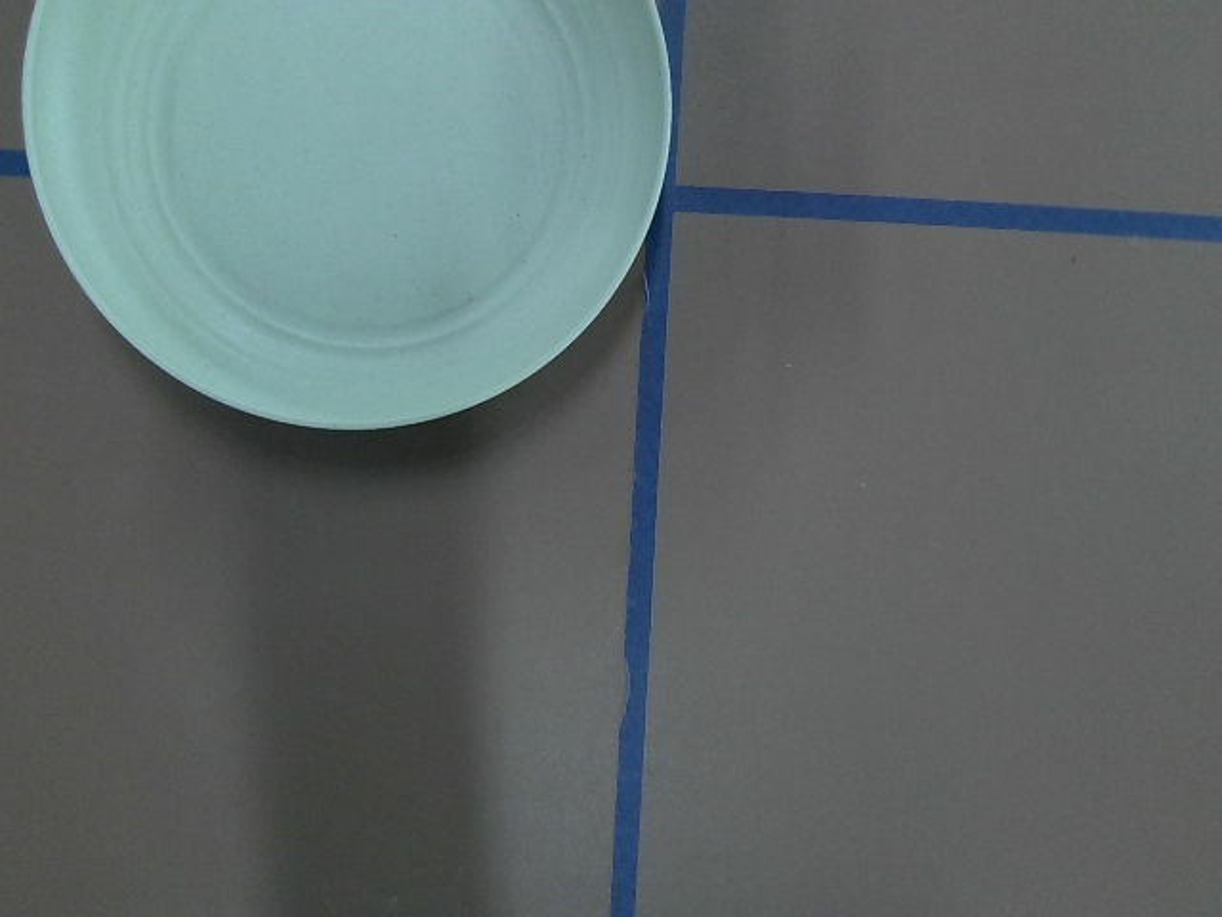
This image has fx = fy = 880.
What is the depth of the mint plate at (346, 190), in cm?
31.3
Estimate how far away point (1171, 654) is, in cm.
36.3
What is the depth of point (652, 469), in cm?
35.2
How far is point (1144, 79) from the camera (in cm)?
35.2
